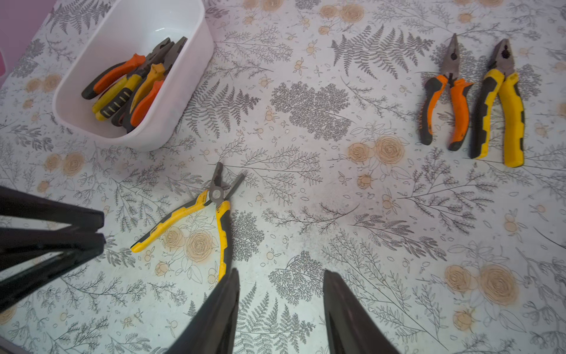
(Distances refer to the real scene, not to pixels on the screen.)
> The spot at <261, 139> from the spot at <258, 239>, distance?
Approximately 134 millimetres.
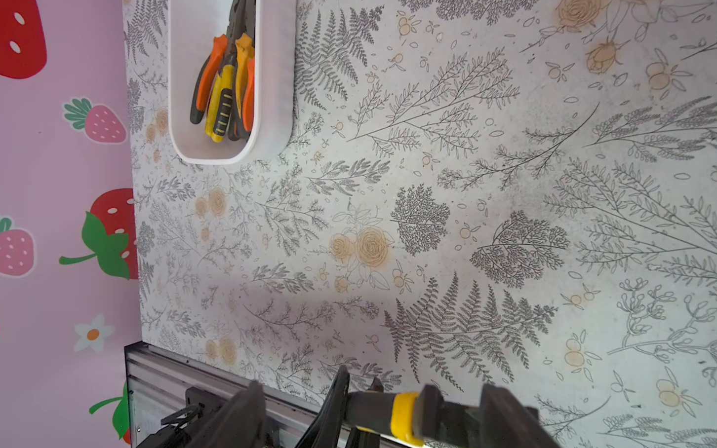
> The spot at <267, 23> from the spot at <625, 323>, distance?
Approximately 402 millimetres.
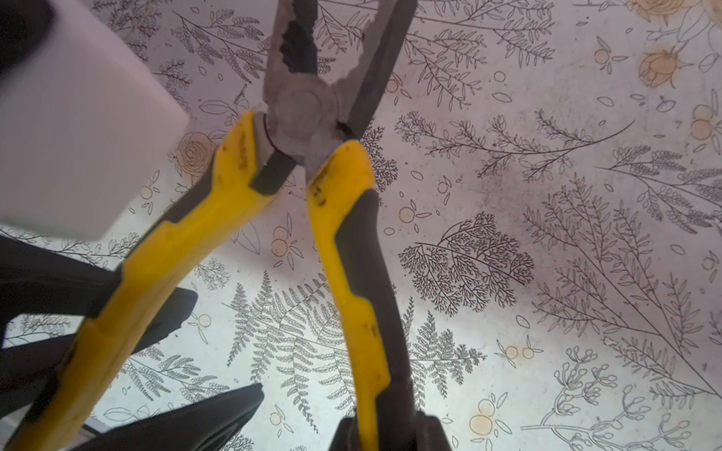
> The spot at <625, 113> from the spot at <579, 286>, distance?
Approximately 92 millimetres.
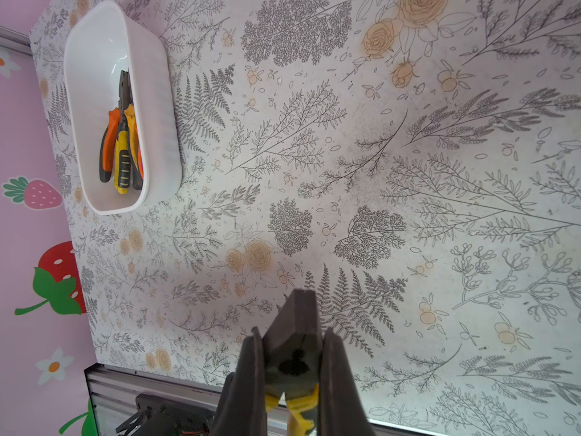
> The spot at <404, 398> from the spot at <114, 403>, distance?
Approximately 599 millimetres.
